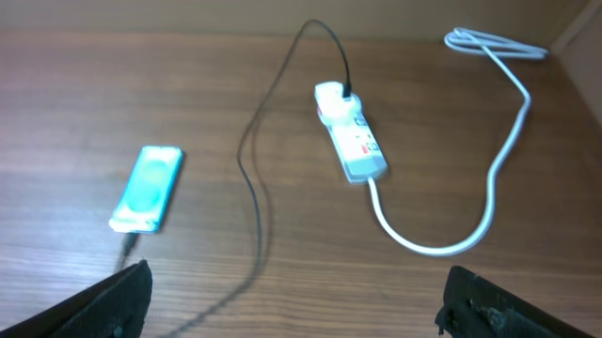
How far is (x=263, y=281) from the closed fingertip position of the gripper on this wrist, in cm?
32.9

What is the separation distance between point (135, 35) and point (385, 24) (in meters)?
0.562

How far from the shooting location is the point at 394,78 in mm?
617

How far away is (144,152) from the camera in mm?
504

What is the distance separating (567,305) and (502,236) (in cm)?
10.4

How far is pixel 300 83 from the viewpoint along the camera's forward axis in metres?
0.609

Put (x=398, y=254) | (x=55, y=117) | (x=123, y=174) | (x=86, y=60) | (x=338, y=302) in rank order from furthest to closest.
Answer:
(x=86, y=60) → (x=55, y=117) → (x=123, y=174) → (x=398, y=254) → (x=338, y=302)

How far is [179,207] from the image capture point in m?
0.457

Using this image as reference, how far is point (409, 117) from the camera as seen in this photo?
22.00 inches

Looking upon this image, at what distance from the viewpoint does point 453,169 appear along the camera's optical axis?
0.497m

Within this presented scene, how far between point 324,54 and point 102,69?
0.466m

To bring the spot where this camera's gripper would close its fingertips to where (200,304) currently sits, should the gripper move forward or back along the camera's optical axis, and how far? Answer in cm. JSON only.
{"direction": "forward", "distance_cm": 28.9}

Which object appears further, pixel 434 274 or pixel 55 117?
pixel 55 117

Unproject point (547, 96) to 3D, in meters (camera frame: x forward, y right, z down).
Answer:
(0.594, 0.492, -0.142)

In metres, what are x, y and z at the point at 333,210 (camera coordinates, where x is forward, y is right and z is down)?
(0.456, 0.053, 0.063)

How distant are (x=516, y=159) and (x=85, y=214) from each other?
0.694 metres

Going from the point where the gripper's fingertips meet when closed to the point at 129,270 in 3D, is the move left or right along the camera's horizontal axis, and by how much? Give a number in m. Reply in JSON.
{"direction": "left", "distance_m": 0.047}

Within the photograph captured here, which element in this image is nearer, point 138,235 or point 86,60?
point 138,235

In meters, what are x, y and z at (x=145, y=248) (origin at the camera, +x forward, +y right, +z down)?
(0.423, -0.213, 0.112)

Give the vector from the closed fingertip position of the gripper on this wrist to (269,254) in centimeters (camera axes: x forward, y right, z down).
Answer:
(32.4, -3.9, 8.4)

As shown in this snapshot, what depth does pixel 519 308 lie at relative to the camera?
6.6 cm

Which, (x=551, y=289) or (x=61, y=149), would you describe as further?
(x=61, y=149)

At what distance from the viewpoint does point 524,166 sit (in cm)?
50.2

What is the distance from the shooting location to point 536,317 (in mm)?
63

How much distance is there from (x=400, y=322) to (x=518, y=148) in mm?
371

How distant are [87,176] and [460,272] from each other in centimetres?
55.4

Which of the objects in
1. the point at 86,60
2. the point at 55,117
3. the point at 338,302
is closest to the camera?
the point at 338,302
